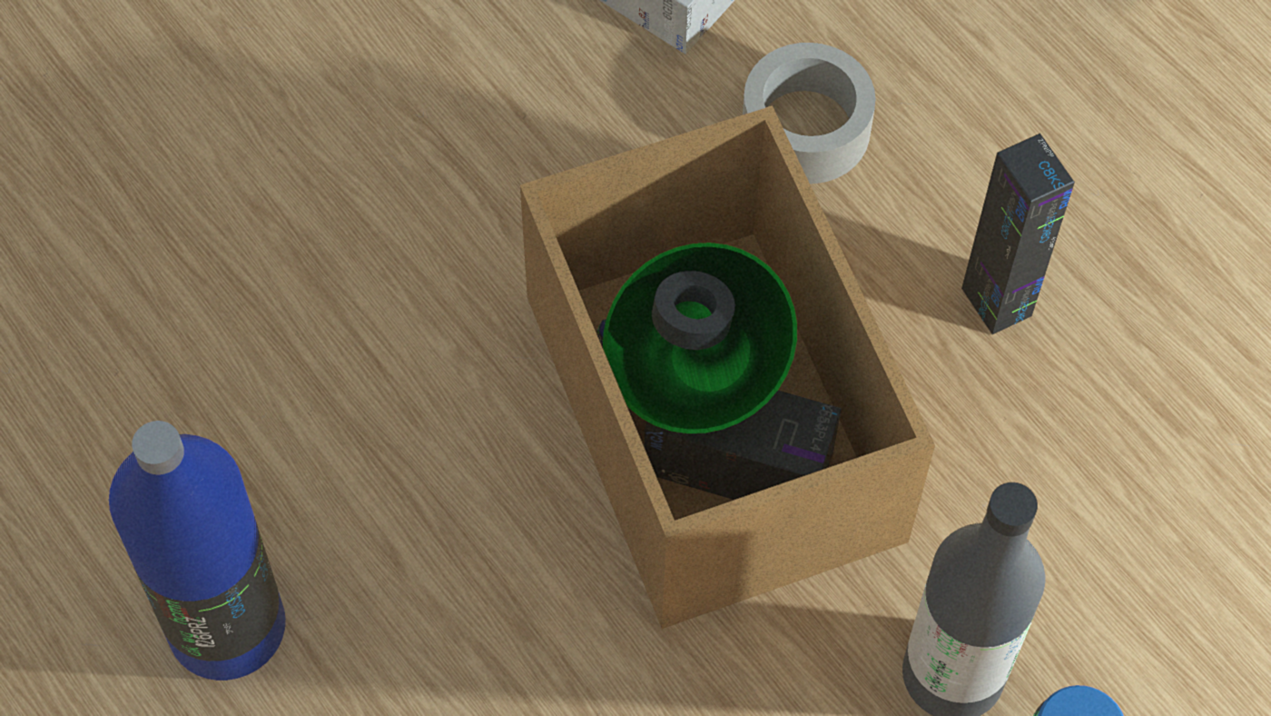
Input: In this picture, how far from the camera is the bottle at pixel (198, 551)? Answer in a sentence.
Output: The bottle at pixel (198, 551) sits 5.1ft from the camera.
Input: What is the distance between the camera and the spot at pixel (695, 261)? Answer in a sentence.
Output: In camera coordinates, the spot at pixel (695, 261) has a depth of 5.9ft.
Input: What is the Euclidean distance between the bottle at pixel (198, 551) and the spot at pixel (260, 682)? Answer in a sentence.
Output: The estimated distance from the spot at pixel (260, 682) to the bottle at pixel (198, 551) is 0.8ft.
Input: How far into the scene is the box at pixel (1017, 233), counting from the camera? Answer in a sentence.
Output: The distance from the camera to the box at pixel (1017, 233) comes out to 5.8ft.
Input: Give the 3D distance separating the box at pixel (1017, 233) and the spot at pixel (695, 261). Answer in a sentence.
Output: Going straight from the box at pixel (1017, 233) to the spot at pixel (695, 261) covers 0.8ft.
Input: In this image, is the spot at pixel (699, 445) over 3ft away from the camera? Answer yes or no.
Output: Yes
Input: Work out how far the spot at pixel (945, 433) is from the camera's viewpoint. Answer in a sentence.
Output: The picture puts the spot at pixel (945, 433) at a depth of 6.1ft.
